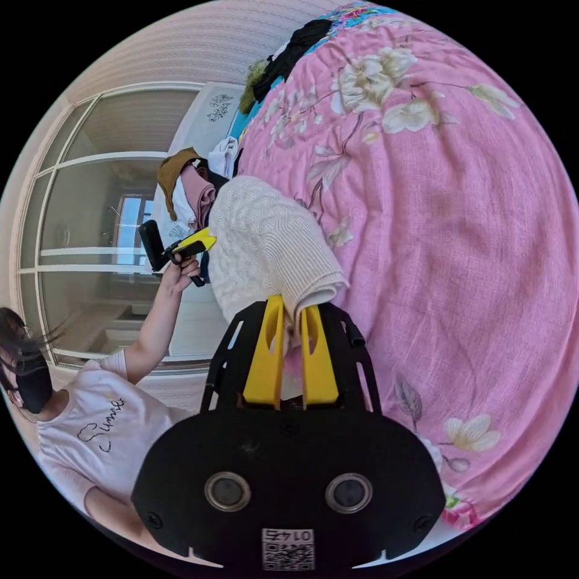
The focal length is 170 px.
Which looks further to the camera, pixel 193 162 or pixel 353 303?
pixel 193 162

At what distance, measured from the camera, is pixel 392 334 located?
3.57 inches

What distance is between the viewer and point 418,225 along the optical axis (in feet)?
0.250

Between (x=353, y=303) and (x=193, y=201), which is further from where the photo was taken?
(x=193, y=201)

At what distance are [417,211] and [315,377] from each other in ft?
0.346

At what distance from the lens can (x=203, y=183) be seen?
0.421 m

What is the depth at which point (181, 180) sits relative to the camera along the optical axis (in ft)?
1.403

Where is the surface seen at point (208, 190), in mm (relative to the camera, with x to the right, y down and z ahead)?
(-253, -324, 428)

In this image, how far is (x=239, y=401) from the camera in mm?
56

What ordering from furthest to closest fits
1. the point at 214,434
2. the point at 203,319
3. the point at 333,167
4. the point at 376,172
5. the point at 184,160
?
the point at 203,319
the point at 184,160
the point at 333,167
the point at 376,172
the point at 214,434

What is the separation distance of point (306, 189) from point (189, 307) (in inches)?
51.13

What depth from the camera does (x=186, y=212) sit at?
468mm

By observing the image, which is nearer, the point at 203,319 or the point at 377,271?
the point at 377,271

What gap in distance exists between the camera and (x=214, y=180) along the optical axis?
1.523 ft

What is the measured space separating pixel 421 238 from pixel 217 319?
4.708 ft

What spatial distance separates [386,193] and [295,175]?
13.8cm

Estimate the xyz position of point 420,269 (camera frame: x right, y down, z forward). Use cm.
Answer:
(7.4, -1.5, 7.9)

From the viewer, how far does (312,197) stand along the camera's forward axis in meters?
0.158

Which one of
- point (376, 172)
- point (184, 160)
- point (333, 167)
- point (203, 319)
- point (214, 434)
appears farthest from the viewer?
point (203, 319)

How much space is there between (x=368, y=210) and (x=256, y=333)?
0.111 metres

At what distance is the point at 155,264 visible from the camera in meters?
0.278

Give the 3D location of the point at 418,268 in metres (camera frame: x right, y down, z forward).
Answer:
(0.073, -0.016, 0.079)

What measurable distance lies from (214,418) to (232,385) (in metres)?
0.017
